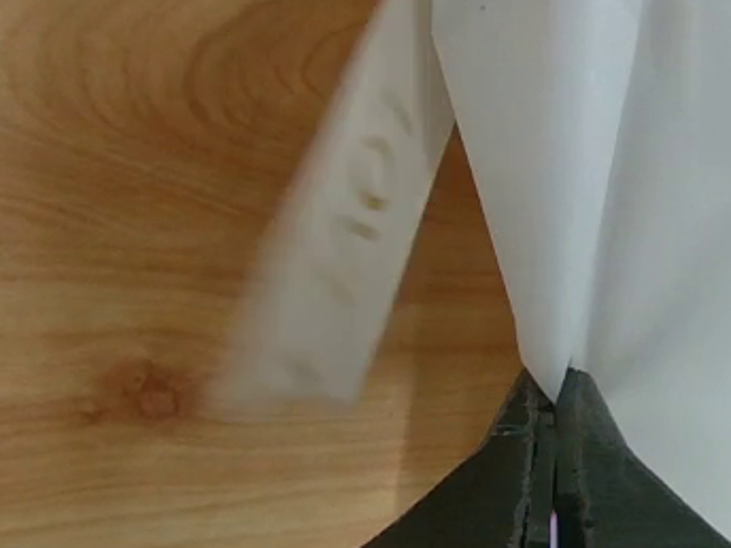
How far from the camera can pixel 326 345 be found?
0.154 metres

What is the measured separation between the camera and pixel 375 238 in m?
0.151

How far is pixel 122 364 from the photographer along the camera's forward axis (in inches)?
5.75

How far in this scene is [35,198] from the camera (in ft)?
0.444

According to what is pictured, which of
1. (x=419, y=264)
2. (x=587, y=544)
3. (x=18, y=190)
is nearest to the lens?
(x=587, y=544)

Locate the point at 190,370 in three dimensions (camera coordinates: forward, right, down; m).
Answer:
(0.149, -0.026, 0.015)

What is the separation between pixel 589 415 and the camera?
116 mm

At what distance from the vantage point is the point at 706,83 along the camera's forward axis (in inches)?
5.83

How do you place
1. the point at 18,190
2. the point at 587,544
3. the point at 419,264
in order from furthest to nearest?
1. the point at 419,264
2. the point at 18,190
3. the point at 587,544

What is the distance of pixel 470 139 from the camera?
0.462 ft

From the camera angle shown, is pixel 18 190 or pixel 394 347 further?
pixel 394 347

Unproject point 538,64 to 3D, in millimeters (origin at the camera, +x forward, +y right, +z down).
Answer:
(133, 25, -31)

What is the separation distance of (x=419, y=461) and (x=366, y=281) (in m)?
0.037

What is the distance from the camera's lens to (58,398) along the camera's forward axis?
0.476 ft

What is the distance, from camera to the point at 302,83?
14.0 cm

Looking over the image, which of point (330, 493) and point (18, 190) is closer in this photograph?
point (18, 190)

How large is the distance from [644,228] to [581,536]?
78 mm

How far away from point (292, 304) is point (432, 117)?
37 millimetres

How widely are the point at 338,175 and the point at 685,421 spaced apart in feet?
0.254

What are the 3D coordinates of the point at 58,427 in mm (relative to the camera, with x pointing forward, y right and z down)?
(146, -44, 23)

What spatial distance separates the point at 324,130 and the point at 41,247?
0.042m

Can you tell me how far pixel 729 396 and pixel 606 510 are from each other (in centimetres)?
9.2
